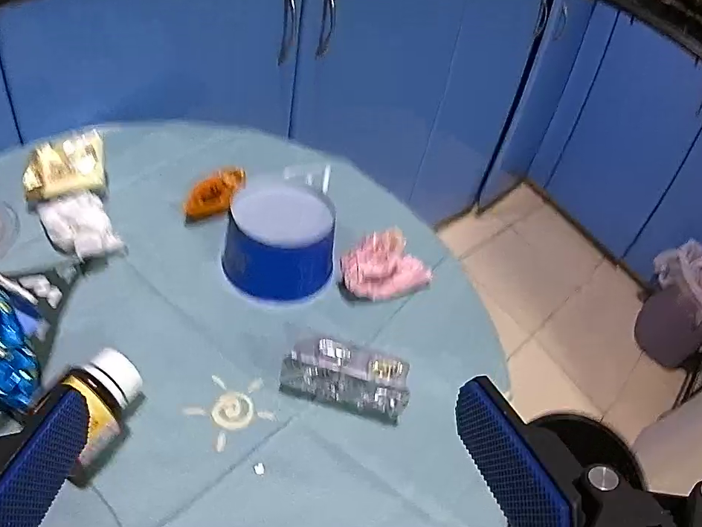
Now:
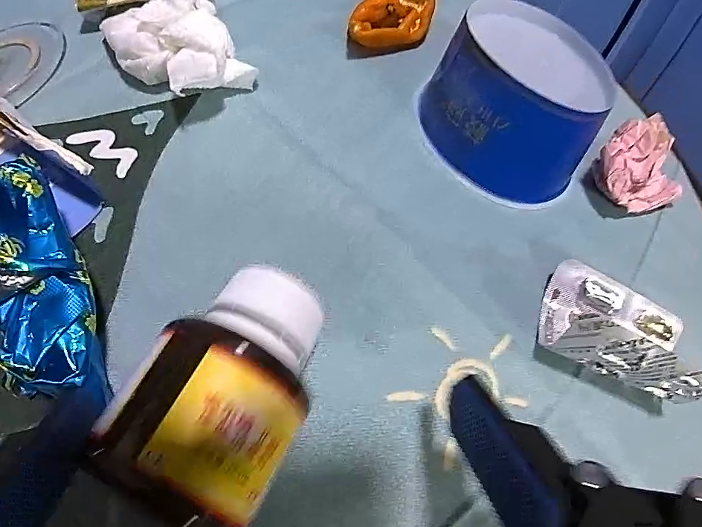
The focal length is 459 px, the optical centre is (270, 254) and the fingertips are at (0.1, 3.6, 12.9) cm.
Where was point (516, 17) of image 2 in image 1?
[275, 188]
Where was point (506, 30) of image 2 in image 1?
[262, 202]
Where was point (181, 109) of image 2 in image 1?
[84, 266]
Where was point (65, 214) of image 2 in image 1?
[22, 323]
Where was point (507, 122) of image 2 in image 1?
[250, 258]
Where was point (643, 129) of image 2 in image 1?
[377, 239]
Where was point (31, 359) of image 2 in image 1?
[5, 390]
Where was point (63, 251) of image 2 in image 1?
[22, 340]
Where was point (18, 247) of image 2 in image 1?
out of view
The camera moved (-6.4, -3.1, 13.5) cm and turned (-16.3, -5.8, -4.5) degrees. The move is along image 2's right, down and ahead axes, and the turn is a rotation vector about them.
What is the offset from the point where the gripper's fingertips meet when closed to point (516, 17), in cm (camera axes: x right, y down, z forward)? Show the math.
In image 1: (275, 188)
Lens distortion: too large to triangulate
Depth by eye ≈ 15.5 cm
Right of the camera ≈ 10.4 cm
Down from the camera ≈ -10.1 cm
Offset = (right, down, depth) - fingertips = (10.4, -10.1, 15.5) - (0.1, 3.6, 12.9) = (10.3, -13.7, 2.6) cm
If I closed now, would that point be between the fingertips? no
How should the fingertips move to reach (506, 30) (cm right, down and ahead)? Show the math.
In image 1: (262, 202)
Lens distortion: too large to triangulate
Depth by eye ≈ 14.8 cm
Right of the camera ≈ 9.3 cm
Down from the camera ≈ -8.8 cm
Offset = (right, down, depth) - fingertips = (9.3, -8.8, 14.8) - (0.1, 3.6, 12.9) = (9.2, -12.4, 1.9) cm
If I closed now, would that point be between the fingertips? no
